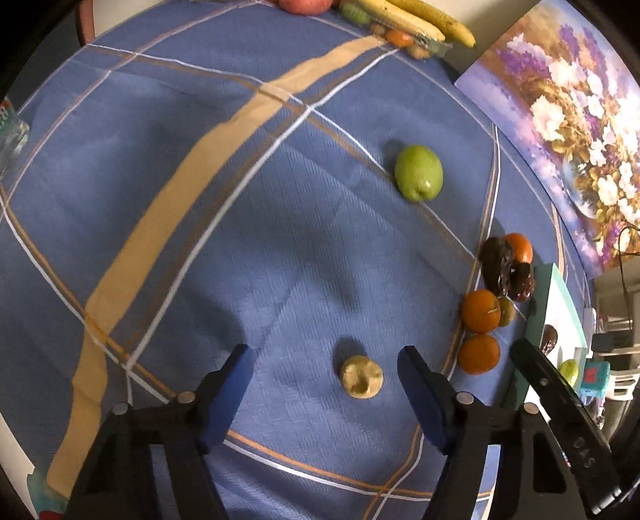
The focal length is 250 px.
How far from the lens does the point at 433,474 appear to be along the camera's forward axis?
0.424 feet

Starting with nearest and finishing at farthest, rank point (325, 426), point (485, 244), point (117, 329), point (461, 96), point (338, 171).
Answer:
point (117, 329), point (325, 426), point (338, 171), point (485, 244), point (461, 96)

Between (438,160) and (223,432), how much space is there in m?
0.205

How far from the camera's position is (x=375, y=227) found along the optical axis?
0.160 m

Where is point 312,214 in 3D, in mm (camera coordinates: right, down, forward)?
(-4, -28, 148)

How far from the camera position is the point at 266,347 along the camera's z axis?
0.124m

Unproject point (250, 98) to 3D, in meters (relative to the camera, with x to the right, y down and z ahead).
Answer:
(-0.053, -0.125, 0.155)

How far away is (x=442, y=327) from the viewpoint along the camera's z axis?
0.160 m

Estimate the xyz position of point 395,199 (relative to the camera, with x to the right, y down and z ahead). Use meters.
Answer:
(0.055, -0.044, 0.170)

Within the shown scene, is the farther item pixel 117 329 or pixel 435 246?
pixel 435 246

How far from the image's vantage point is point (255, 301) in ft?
0.419

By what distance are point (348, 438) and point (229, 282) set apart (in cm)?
11.8

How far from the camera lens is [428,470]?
12.9 centimetres

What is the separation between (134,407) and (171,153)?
157 millimetres

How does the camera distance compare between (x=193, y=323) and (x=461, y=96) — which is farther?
(x=461, y=96)

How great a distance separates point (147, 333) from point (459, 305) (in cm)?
21.3

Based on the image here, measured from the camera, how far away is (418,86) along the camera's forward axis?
0.744 feet

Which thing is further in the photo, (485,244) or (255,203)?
(485,244)

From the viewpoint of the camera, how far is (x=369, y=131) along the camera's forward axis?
179 millimetres

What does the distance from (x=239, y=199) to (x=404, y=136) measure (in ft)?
0.502

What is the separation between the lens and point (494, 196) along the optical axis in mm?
219

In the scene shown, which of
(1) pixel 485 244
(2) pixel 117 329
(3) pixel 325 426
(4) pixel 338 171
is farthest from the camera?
(1) pixel 485 244

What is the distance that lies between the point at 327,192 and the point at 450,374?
0.525ft
